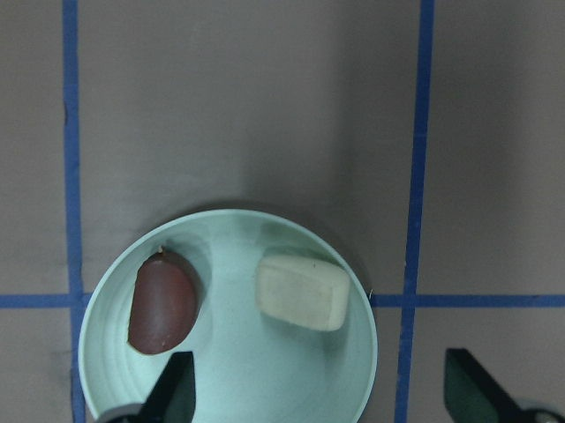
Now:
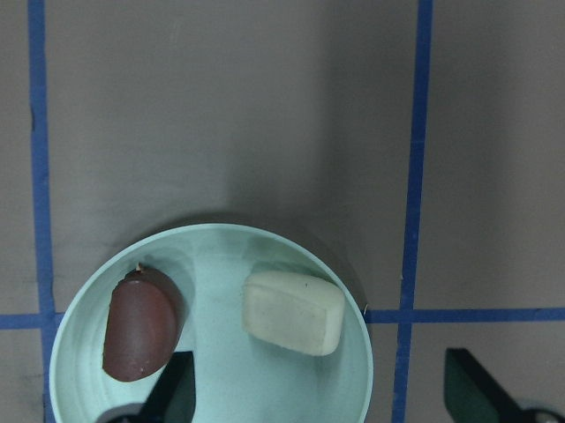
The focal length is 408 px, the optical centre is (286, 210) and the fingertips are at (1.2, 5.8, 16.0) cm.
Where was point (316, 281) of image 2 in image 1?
[324, 264]
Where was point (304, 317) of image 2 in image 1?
[311, 295]
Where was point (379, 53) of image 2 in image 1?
[385, 52]
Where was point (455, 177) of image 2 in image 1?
[458, 169]
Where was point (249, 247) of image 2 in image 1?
[262, 233]
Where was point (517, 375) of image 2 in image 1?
[518, 360]
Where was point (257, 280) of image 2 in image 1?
[269, 261]
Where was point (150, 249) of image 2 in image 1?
[171, 234]
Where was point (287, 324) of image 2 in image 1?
[296, 302]
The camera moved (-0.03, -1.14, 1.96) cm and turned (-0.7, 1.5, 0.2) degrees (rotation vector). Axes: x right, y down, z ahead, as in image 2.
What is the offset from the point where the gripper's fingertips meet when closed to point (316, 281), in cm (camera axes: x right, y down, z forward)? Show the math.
Same point in image 1: (324, 264)
Lens distortion: small
With the camera's turn undone = (324, 264) rotated by (0.7, -1.5, -0.2) degrees = (313, 259)
Disparity in y = 259 - 281 = -22 px
Pixels from centre = 259 - 210 = 49 px
Depth = (focal length * move down - pixels from centre * move ahead) / disparity = (408 * (-1.14) - 49 * 1.96) / (-22) = (-465.12 - 96.04) / (-22) = -561.16 / (-22) = 25.5 cm
Right of the camera = (x - centre x) * depth / focal length = (316 - 286) * 25.5 / 408 = 1.9 cm
Down from the camera = (y - centre y) * depth / focal length = (281 - 210) * 25.5 / 408 = 4.4 cm
From the fingertips = (right, down, depth) - fingertips = (1.9, 4.4, 25.5) - (1.2, 5.8, 16.0) = (0.7, -1.4, 9.5) cm
Is that point where the fingertips would close? no
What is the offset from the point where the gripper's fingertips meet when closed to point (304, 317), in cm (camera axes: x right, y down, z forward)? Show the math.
Same point in image 1: (311, 295)
Lens distortion: small
With the camera's turn undone = (311, 295) rotated by (0.7, -1.5, -0.2) degrees = (301, 290)
Disparity in y = 290 - 317 = -27 px
Pixels from centre = 290 - 210 = 80 px
Depth = (focal length * move down - pixels from centre * move ahead) / disparity = (408 * (-1.14) - 80 * 1.96) / (-27) = (-465.12 - 156.8) / (-27) = -621.92 / (-27) = 23.0 cm
Right of the camera = (x - centre x) * depth / focal length = (304 - 286) * 23.0 / 408 = 1.0 cm
Down from the camera = (y - centre y) * depth / focal length = (317 - 210) * 23.0 / 408 = 6.0 cm
From the fingertips = (right, down, depth) - fingertips = (1.0, 6.0, 23.0) - (1.2, 5.8, 16.0) = (-0.2, 0.2, 7.0) cm
Is that point where the fingertips would close? no
